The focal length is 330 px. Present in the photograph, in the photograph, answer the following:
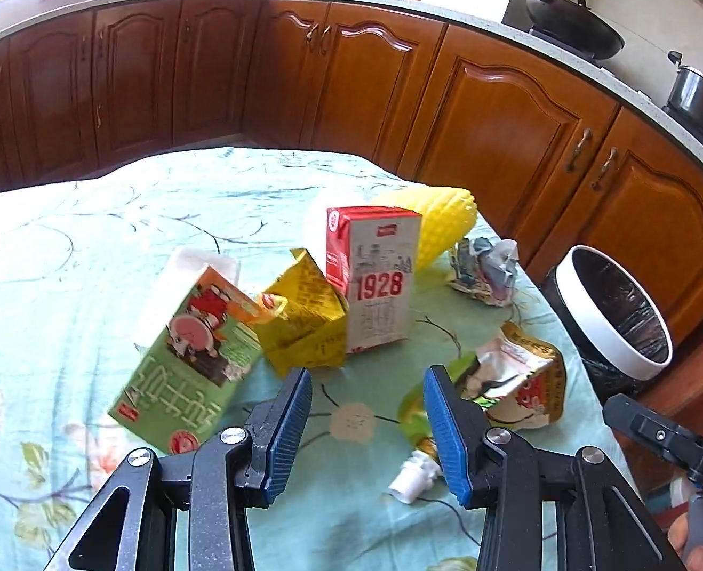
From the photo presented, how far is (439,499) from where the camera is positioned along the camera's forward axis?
0.485 ft

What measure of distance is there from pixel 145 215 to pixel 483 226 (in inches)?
14.11

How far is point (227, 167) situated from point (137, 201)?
0.658 feet

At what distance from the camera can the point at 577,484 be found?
55 mm

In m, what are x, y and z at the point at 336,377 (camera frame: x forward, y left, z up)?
(0.195, 0.009, -0.056)

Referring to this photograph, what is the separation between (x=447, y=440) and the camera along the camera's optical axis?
82 millimetres

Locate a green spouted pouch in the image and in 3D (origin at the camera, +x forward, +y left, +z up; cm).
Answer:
[415,416], at (17.2, -3.6, -7.3)

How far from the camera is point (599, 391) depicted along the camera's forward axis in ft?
0.856

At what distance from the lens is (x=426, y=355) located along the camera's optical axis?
0.223 m

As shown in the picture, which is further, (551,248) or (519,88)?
(551,248)

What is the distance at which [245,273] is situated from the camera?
23.9cm

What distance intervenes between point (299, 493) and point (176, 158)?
0.510m

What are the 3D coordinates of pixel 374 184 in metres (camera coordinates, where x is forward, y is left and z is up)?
(0.387, -0.027, 0.123)

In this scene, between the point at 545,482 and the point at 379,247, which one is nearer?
the point at 545,482

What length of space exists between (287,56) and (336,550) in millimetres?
1374

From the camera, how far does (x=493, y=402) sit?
17.3 cm

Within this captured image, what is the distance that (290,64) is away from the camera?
103.3 centimetres

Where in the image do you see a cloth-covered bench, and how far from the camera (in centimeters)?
[114, 240], 22.8 centimeters

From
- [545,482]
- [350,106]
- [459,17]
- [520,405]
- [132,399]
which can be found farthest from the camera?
[350,106]
